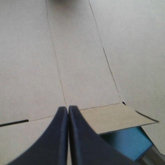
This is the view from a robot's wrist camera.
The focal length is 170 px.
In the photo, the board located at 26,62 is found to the left of the gripper.
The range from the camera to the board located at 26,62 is 33.0 cm.
